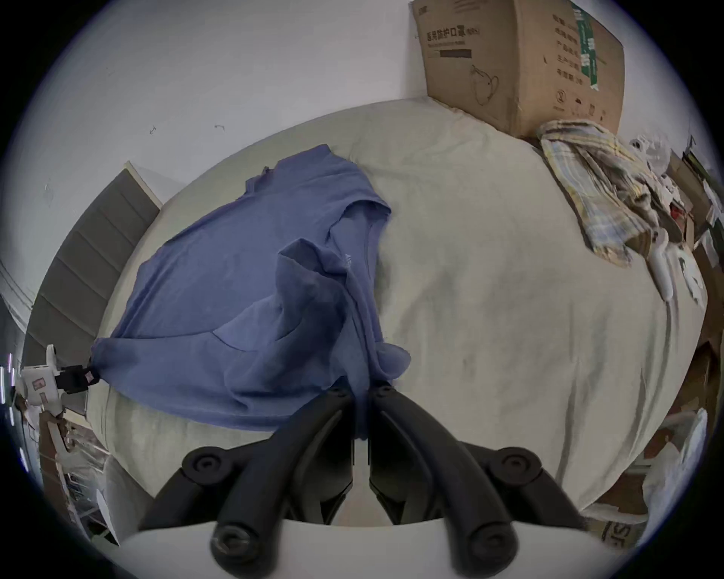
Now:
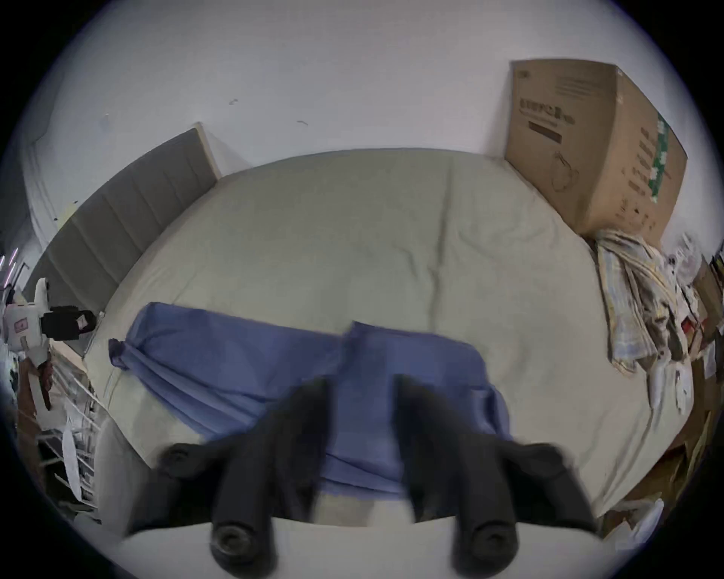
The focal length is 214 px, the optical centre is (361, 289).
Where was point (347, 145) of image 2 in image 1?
[267, 133]
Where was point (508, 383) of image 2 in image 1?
[442, 304]
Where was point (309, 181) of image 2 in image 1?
[230, 176]
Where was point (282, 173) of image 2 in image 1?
[210, 180]
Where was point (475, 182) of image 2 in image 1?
[390, 121]
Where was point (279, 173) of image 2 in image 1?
[207, 181]
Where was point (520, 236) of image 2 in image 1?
[440, 150]
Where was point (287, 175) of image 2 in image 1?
[213, 180]
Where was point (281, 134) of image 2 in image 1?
[203, 144]
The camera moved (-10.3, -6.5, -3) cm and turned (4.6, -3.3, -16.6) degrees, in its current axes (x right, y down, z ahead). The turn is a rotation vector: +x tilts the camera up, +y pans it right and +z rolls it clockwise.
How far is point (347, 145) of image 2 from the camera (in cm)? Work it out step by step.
Match in image 1: (267, 133)
Lens distortion: too large to triangulate
Estimated depth ≈ 82.8 cm
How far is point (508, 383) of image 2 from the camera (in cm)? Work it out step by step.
Match in image 1: (442, 304)
Lens distortion: too large to triangulate
Estimated depth ≈ 19.9 cm
